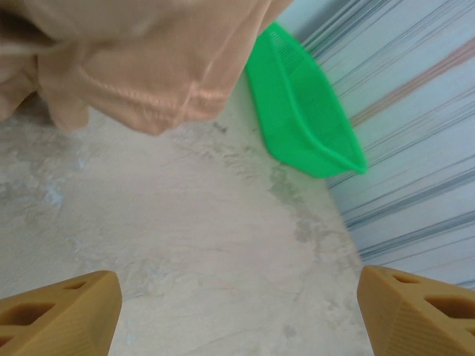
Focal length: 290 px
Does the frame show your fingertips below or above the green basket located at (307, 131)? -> below
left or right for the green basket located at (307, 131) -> right
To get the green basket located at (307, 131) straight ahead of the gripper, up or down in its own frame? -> down
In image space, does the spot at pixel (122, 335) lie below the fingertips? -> yes
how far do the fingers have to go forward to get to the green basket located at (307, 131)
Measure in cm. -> 38.2 centimetres
